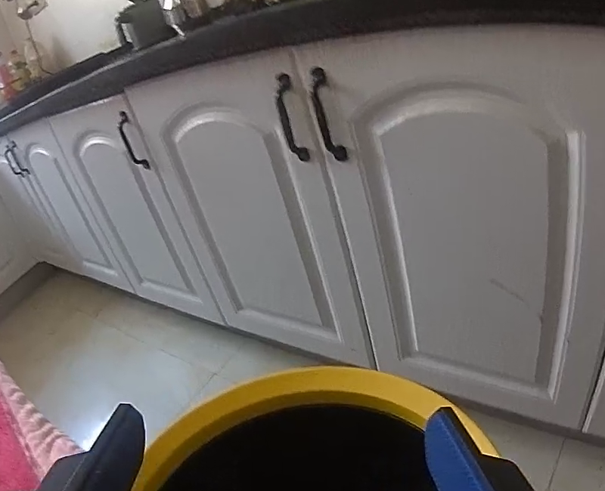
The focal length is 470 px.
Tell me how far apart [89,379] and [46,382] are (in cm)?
19.3

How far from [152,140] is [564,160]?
69.0 cm

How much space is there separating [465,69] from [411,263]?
29.2 cm

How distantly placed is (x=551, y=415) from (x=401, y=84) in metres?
0.55

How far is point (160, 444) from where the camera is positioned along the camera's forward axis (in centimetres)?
31.3

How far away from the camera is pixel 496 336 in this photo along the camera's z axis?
0.62 metres

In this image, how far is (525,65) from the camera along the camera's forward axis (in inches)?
15.53

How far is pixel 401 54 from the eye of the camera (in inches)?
18.40

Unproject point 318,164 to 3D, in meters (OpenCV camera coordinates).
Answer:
(0.023, -0.112, 0.634)

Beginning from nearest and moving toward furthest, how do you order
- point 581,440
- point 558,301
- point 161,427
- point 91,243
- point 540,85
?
point 540,85 < point 558,301 < point 581,440 < point 161,427 < point 91,243

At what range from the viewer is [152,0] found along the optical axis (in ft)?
4.11

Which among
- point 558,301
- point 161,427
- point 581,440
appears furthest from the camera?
point 161,427

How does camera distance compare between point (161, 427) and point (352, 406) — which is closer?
point (352, 406)

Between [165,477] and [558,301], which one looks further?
[558,301]

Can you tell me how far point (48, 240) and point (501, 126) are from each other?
1.63 metres

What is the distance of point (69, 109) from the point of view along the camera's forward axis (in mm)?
921

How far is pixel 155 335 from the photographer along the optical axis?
129.2 centimetres

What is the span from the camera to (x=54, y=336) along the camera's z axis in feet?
4.75

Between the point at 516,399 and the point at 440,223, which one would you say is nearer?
the point at 440,223

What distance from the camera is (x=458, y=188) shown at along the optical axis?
1.731 feet

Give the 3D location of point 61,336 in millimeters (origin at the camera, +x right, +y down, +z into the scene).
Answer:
(-835, 300, 1432)

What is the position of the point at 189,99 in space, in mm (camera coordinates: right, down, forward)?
(-177, -236, 700)

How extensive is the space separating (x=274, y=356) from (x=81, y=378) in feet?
2.03
